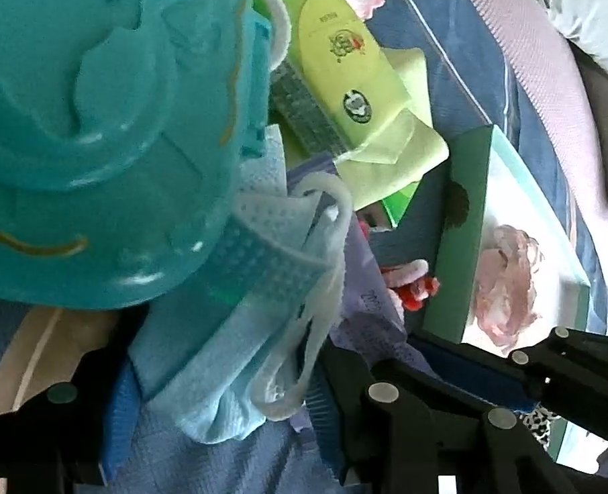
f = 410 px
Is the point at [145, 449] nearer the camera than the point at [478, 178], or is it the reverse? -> The point at [145, 449] is nearer the lens.
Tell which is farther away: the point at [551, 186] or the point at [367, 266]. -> Looks like the point at [551, 186].
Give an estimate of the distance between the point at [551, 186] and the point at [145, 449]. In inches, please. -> About 17.7 inches, straight-line.
